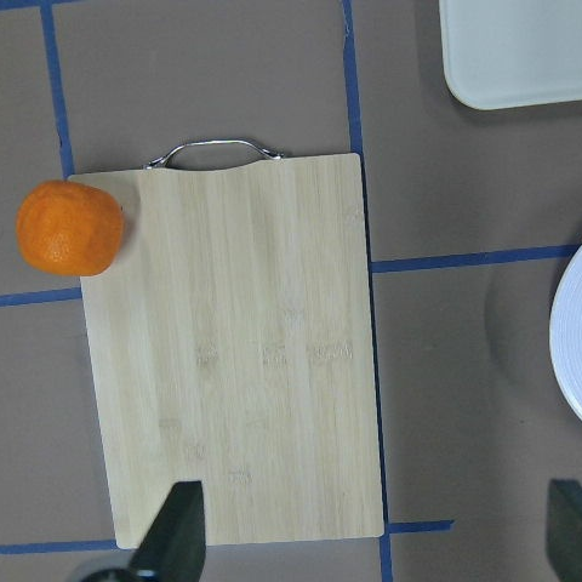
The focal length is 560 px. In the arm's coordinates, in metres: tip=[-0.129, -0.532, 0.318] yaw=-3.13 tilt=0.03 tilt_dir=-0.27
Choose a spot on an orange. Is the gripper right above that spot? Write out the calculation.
Orange: at (69, 221)
Spot straight below the gripper: (355, 321)
Offset right in the image ≈ -0.201 m
Offset up in the image ≈ 0.086 m
Image right, in the arm's axes = (cos(yaw), sin(yaw)) = (cos(-3.13), sin(-3.13)) = (-1.000, -0.012)
Image up, in the arm's axes = (-sin(yaw), cos(yaw)) = (0.012, -1.000)
Move = offset right × image right + offset up × image up = -0.201 × (-1.000, -0.012) + 0.086 × (0.012, -1.000) = (0.202, -0.084) m
Goal = tip + move = (-0.129, -0.532) + (0.202, -0.084) = (0.073, -0.616) m
Distance to move = √(0.202² + (-0.084)²) = 0.219 m
Lined up (within 0.02 m)? 0.219 ≥ 0.02, so no
